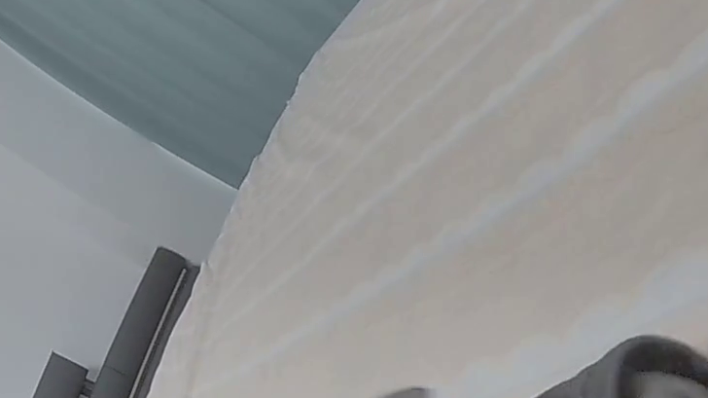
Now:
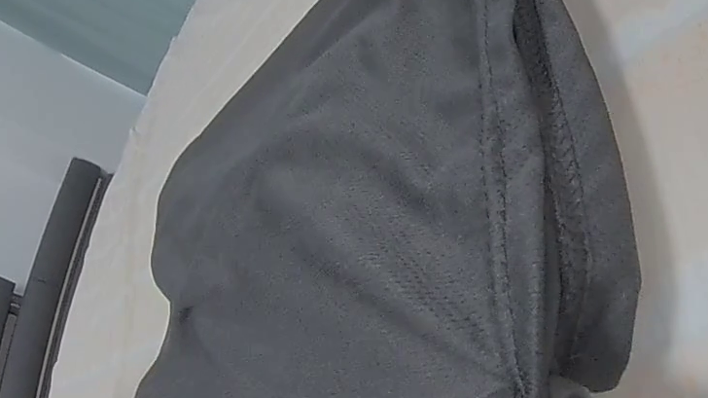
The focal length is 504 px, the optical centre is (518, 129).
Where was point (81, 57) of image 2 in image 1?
[169, 146]
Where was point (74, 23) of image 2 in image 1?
[162, 113]
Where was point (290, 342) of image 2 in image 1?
out of view
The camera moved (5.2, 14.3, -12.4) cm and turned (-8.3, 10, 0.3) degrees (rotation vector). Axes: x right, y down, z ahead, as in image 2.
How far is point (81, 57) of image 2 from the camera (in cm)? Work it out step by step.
Match in image 1: (169, 146)
Lens distortion: too large to triangulate
Estimated depth ≈ 194.2 cm
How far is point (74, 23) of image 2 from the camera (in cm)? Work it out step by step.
Match in image 1: (162, 113)
Lens distortion: too large to triangulate
Estimated depth ≈ 179.7 cm
